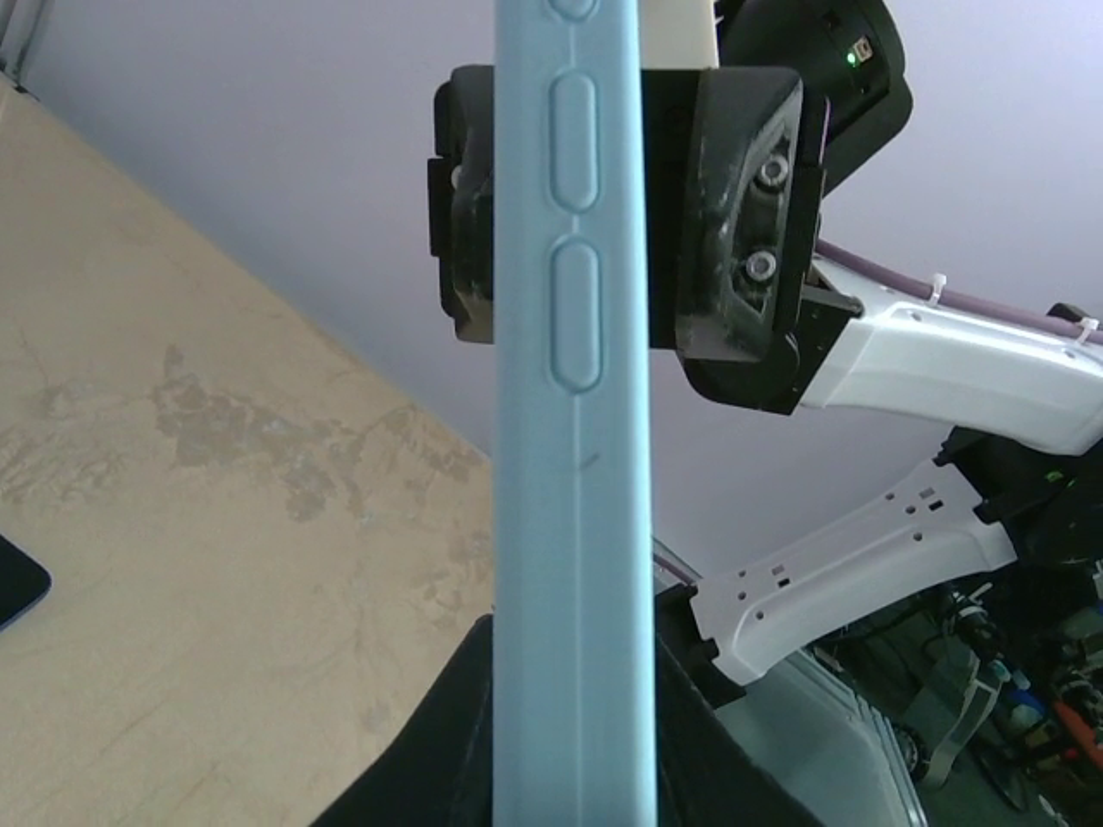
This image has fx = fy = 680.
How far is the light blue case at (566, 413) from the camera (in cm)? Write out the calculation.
True size ≈ 1.2 cm
Edges: (498, 413), (647, 413)
Size in pixels = 647 − 498 = 149 px
Depth = focal length × true size ÷ size in pixels = 680 × 1.2 ÷ 149 = 5.5 cm
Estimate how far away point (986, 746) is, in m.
3.478
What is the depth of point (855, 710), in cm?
92.0
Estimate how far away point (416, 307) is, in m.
0.720
